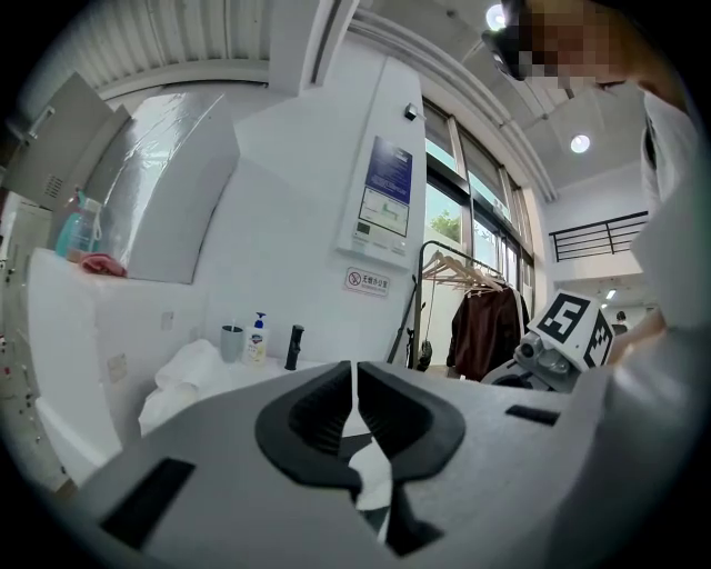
- faucet pixel: column 294, row 346
- clothes rack in frame: Yes
- camera range to the spot at pixel column 239, row 215: 65 cm
- soap bottle pixel: column 257, row 336
